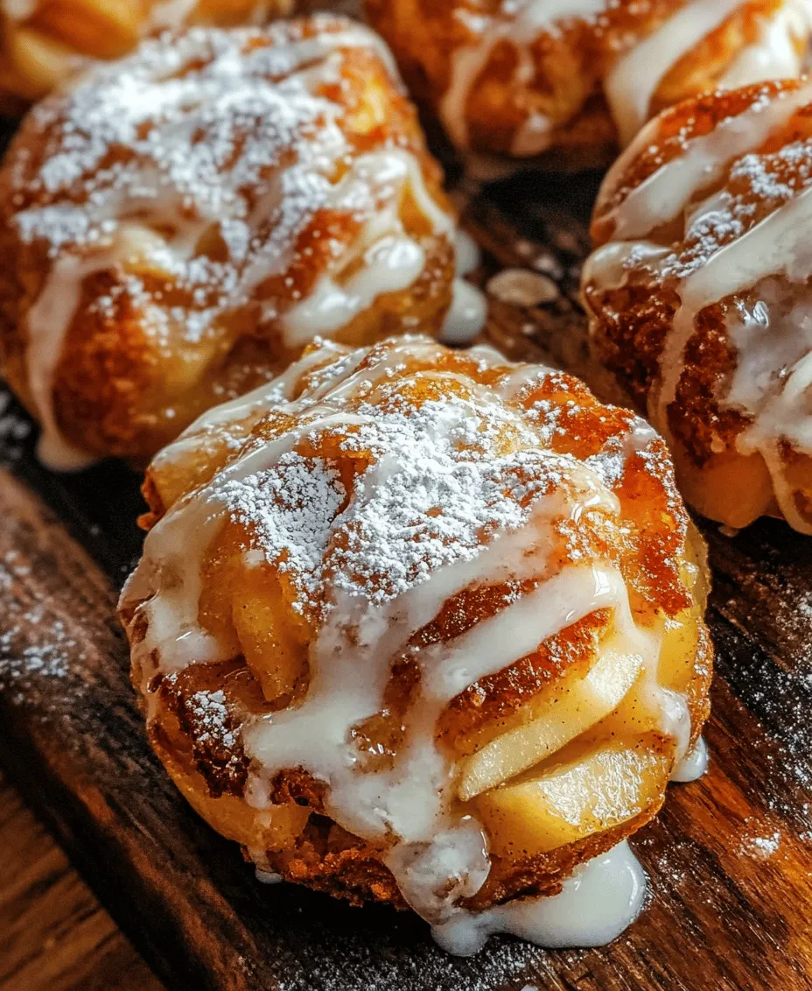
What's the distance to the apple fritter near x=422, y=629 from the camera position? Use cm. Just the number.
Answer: 23.0
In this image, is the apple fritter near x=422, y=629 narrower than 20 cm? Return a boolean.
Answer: True
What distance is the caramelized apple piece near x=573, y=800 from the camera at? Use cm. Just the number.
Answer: 22.9
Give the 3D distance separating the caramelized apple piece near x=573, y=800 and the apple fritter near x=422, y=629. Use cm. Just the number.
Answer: 3.1
